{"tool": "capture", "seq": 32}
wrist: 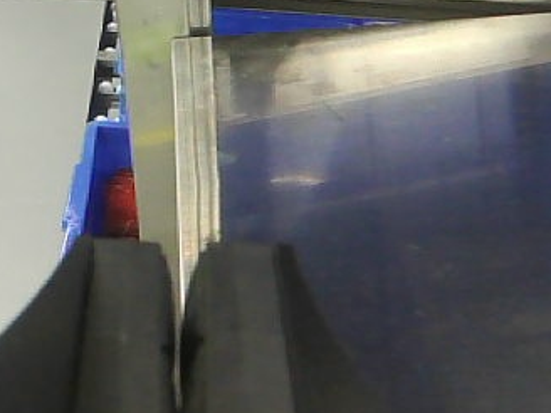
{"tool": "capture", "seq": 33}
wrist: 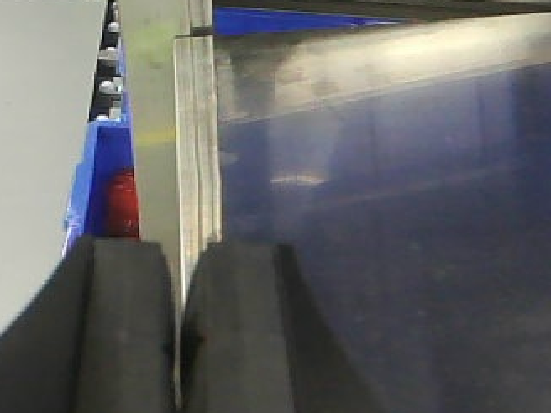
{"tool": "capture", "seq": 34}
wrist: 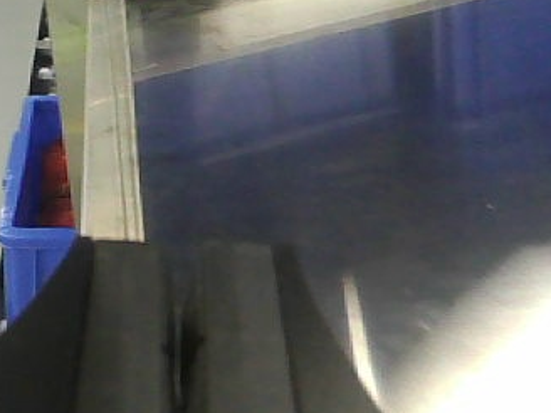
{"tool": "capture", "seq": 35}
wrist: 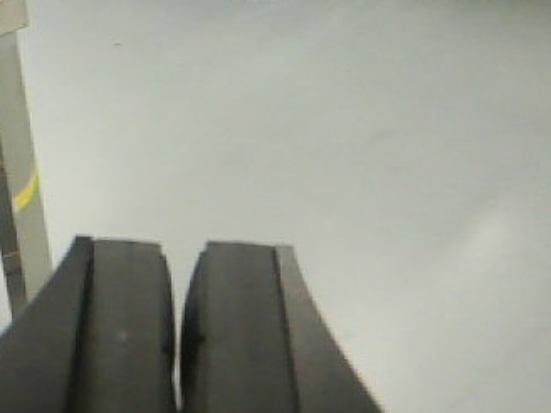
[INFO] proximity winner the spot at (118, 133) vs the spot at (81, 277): The spot at (81, 277).
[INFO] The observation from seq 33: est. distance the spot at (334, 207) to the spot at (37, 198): 142.6 centimeters.
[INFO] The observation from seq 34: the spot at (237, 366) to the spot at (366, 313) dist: 23.3 centimeters.
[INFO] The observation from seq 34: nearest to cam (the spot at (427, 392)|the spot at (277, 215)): The spot at (427, 392).
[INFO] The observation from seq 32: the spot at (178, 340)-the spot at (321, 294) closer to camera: The spot at (178, 340).
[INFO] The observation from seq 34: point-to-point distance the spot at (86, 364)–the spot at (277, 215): 27.7 centimeters.
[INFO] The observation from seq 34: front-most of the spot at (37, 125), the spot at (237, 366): The spot at (237, 366).
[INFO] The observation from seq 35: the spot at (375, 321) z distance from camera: 149.8 centimeters.
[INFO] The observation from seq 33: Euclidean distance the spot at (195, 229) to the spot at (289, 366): 27.1 centimeters.
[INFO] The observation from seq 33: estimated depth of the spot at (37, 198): 170.0 centimeters.
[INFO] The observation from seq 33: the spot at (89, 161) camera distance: 94.0 centimeters.
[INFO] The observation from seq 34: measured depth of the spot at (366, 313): 31.7 centimeters.
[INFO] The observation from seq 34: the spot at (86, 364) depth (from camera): 8.5 centimeters.
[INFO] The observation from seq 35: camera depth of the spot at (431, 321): 150.1 centimeters.
